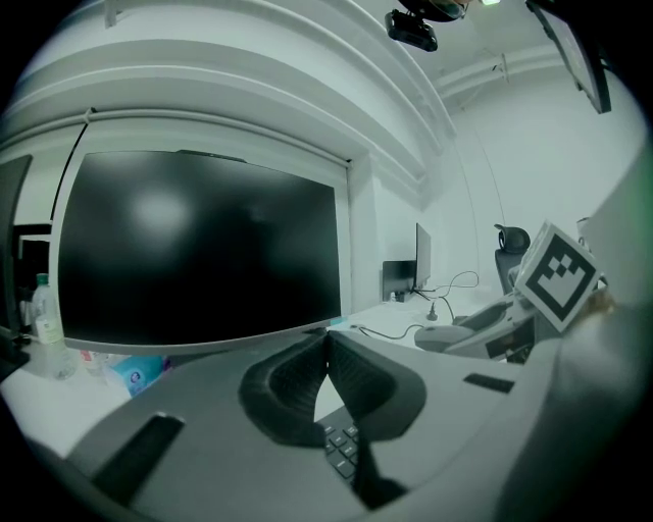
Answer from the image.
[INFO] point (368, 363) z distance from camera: 0.065m
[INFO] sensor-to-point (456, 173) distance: 1.241m
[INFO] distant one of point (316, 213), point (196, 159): point (316, 213)
